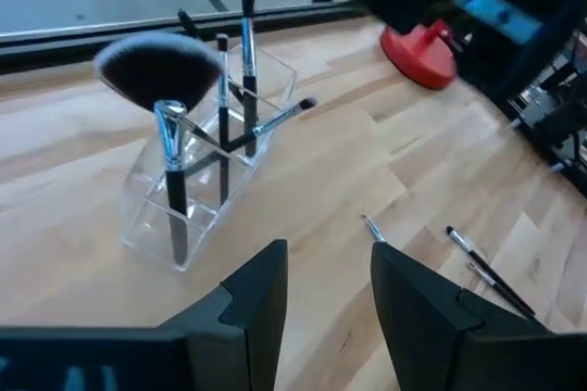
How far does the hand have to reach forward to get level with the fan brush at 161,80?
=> Approximately 0.116 meters.
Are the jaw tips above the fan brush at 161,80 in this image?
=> No.
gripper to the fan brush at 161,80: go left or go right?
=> Left.
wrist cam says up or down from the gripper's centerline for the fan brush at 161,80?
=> Up.
